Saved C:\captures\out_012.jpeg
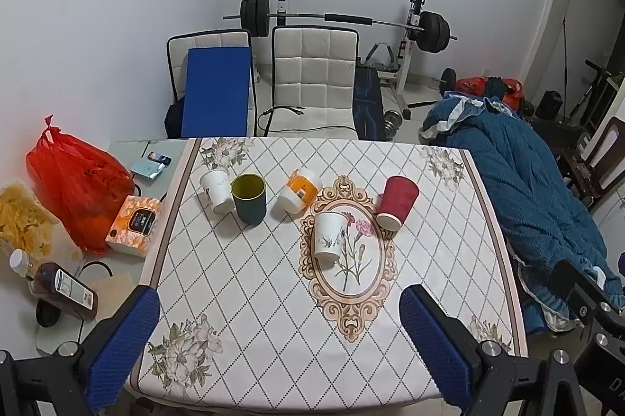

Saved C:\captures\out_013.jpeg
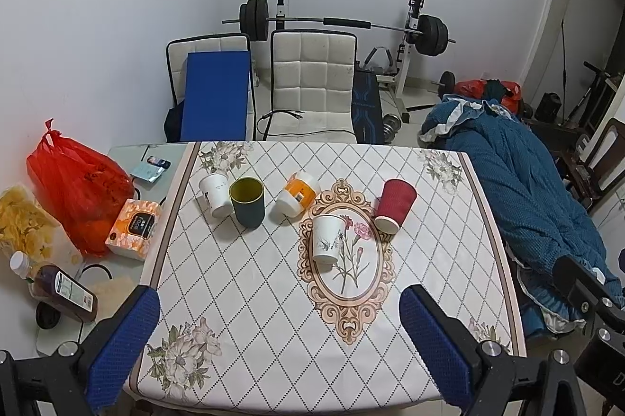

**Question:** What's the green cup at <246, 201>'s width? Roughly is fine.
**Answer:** Around 7 cm.

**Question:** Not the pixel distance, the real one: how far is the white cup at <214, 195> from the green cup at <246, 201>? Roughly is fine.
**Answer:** Around 8 cm.

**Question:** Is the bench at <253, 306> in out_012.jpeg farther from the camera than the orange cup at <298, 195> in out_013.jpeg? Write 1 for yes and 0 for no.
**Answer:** 0

